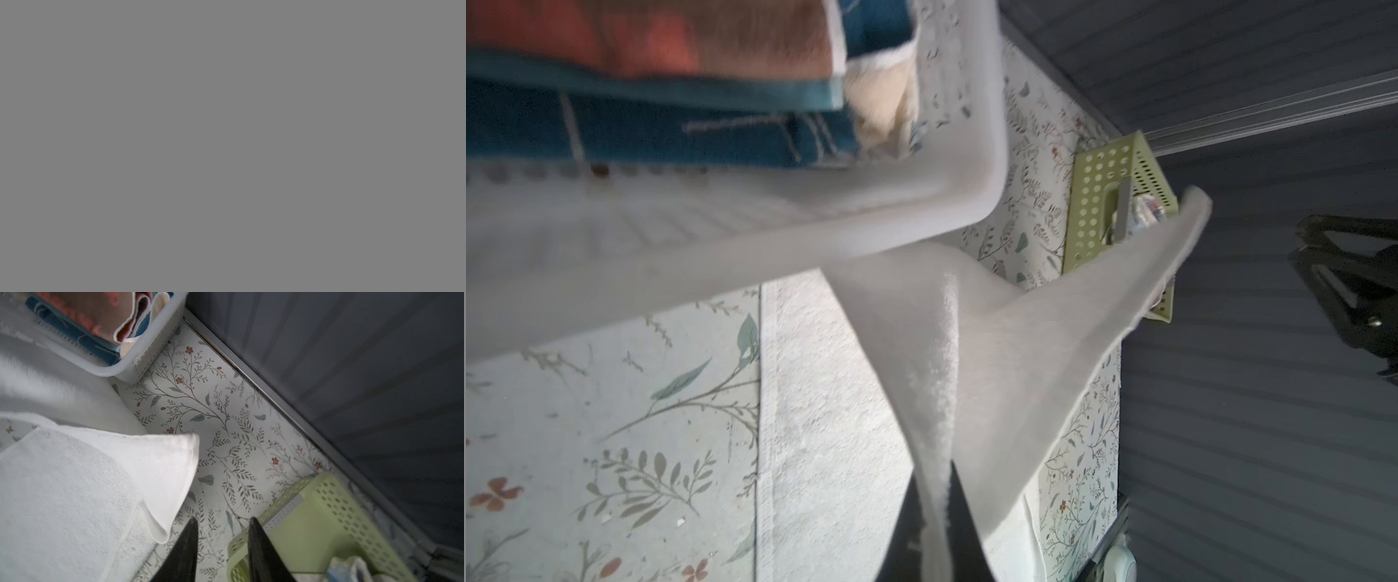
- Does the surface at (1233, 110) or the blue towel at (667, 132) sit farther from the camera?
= surface at (1233, 110)
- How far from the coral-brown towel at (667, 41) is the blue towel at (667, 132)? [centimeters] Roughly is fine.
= 3
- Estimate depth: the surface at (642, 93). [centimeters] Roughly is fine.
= 13
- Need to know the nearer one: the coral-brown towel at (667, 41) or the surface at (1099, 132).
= coral-brown towel at (667, 41)
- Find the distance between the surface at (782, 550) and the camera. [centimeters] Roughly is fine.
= 21
